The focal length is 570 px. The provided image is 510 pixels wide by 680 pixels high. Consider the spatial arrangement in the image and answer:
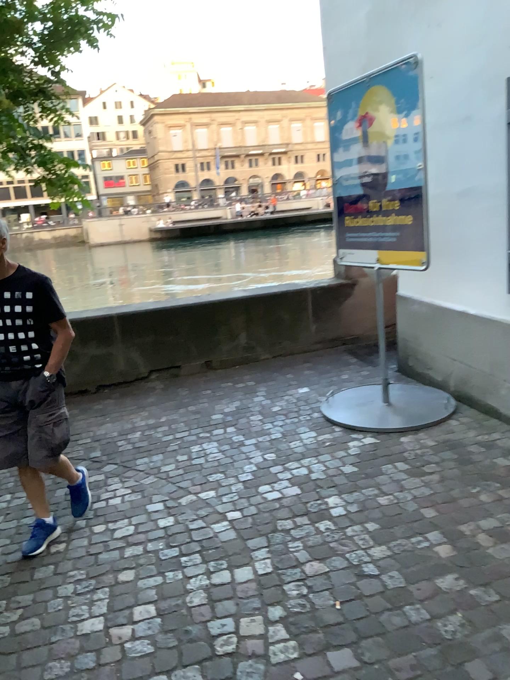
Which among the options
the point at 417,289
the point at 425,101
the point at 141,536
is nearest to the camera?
the point at 141,536

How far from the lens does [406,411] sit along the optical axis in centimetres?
392

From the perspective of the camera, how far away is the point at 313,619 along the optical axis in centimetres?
206

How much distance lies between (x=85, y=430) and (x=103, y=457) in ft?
2.06

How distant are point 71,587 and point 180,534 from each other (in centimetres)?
55

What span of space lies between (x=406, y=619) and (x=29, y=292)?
205 cm

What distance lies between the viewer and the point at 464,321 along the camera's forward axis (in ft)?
12.9

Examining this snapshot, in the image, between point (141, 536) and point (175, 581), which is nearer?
point (175, 581)

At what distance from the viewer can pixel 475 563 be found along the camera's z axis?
7.48 ft

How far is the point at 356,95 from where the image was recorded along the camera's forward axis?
3.91 meters

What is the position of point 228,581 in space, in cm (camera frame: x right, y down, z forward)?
(-10, 102, 233)

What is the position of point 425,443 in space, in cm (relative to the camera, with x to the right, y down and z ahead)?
(104, 68, 345)

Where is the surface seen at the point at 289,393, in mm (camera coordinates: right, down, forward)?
(295, 501, 4691)

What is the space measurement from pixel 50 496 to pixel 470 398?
2.82 m

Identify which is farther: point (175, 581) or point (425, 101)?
point (425, 101)

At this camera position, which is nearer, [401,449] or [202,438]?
[401,449]

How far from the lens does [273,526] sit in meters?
2.72

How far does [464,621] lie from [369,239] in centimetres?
262

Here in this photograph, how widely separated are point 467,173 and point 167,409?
113 inches

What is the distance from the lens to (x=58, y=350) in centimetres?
265

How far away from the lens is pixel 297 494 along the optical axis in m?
3.03

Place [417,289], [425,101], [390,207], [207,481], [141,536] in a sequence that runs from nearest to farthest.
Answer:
[141,536] < [207,481] < [390,207] < [425,101] < [417,289]

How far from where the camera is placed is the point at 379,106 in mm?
3637
